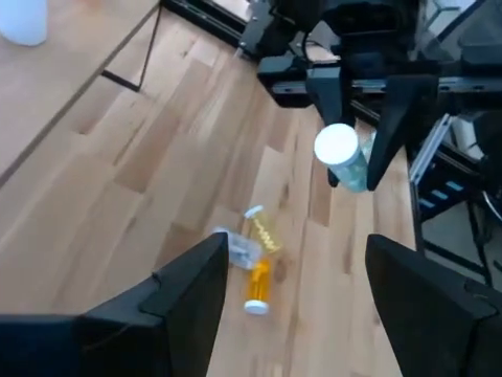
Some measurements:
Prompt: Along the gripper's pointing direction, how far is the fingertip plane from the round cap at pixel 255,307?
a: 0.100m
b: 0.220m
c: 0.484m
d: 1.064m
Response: b: 0.220m

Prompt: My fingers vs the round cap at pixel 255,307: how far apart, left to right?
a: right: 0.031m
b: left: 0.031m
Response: b: left: 0.031m

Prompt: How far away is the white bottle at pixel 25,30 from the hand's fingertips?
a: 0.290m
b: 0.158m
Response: a: 0.290m

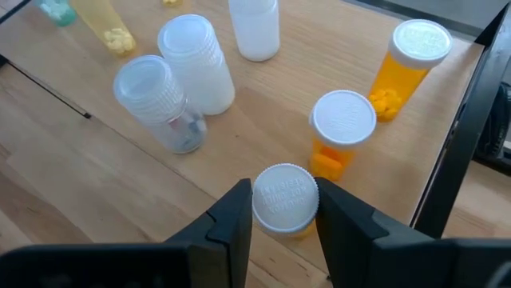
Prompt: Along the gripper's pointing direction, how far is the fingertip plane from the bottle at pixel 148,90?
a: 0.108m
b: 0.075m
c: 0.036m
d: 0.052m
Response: c: 0.036m

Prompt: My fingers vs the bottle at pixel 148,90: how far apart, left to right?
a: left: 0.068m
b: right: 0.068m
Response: a: left: 0.068m

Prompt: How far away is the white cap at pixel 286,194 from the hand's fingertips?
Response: 0.013m

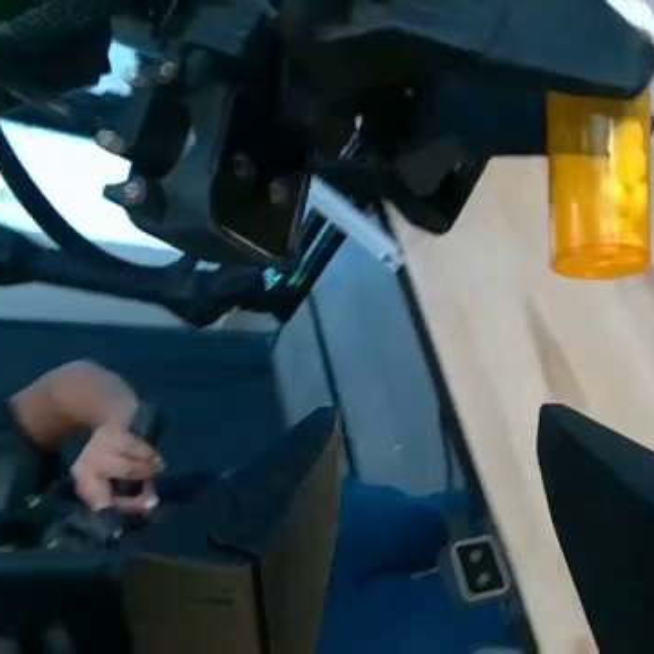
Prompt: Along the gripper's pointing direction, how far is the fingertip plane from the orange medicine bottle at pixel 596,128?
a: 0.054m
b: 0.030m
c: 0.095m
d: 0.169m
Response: b: 0.030m

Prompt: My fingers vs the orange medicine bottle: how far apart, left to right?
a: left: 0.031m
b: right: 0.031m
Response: b: right: 0.031m

